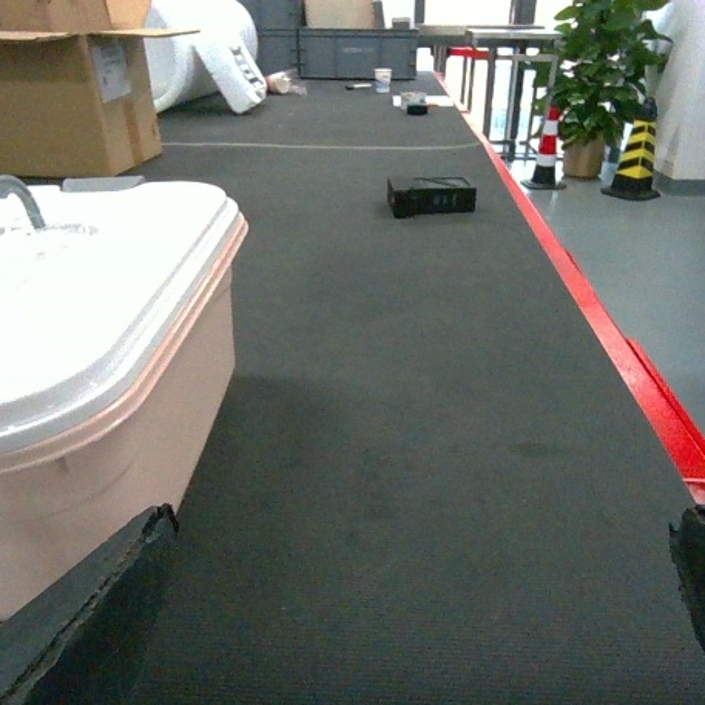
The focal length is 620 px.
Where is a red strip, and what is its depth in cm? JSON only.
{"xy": [633, 372], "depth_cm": 57.2}
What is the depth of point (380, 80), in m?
2.578
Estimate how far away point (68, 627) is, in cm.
7.3
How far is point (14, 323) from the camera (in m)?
0.288
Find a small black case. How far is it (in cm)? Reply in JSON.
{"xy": [429, 198], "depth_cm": 99.8}
